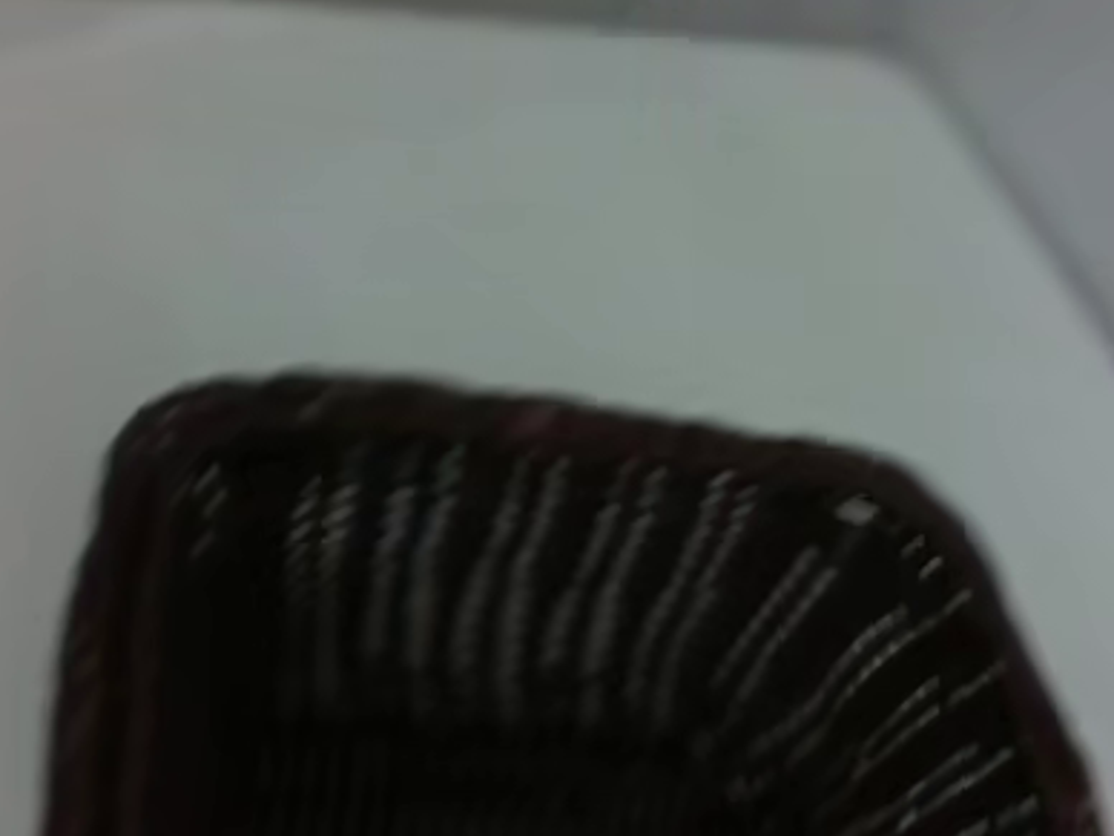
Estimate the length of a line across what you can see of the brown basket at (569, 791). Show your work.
True size: about 19.4 cm
Edges: (49, 781), (1082, 779)
Size in the image = sqrt((1082 - 49)^2 + (781 - 779)^2) = 1033 px
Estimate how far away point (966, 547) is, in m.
0.369
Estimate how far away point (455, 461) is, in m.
0.361
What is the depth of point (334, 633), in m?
0.388
